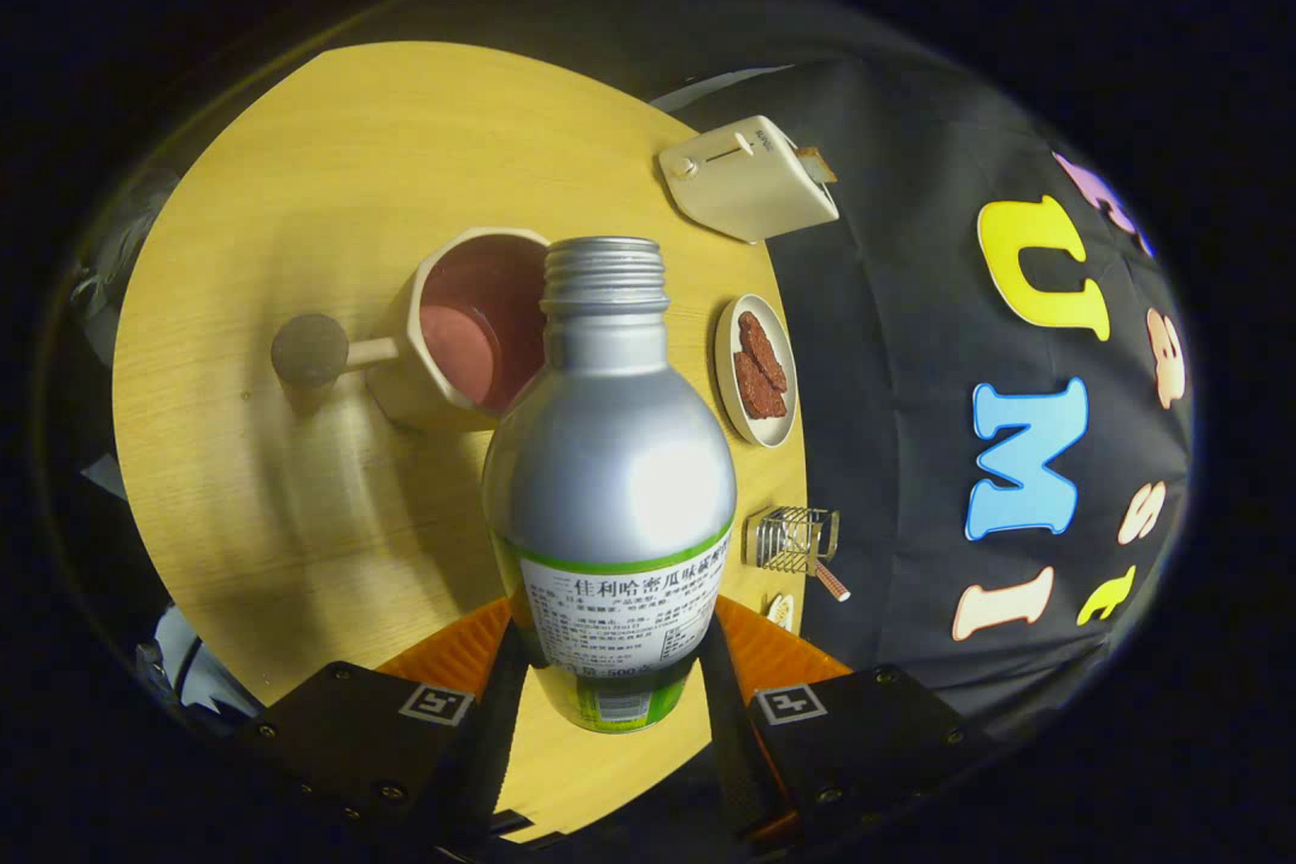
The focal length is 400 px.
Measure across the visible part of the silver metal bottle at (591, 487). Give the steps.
True span: about 5.8 cm
Endpoints: (488, 519), (727, 447)
Span in the image = sqrt((727 - 488)^2 + (519 - 447)^2) = 250 px
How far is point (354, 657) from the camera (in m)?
0.174
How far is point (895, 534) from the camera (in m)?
0.615
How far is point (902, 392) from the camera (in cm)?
57.9
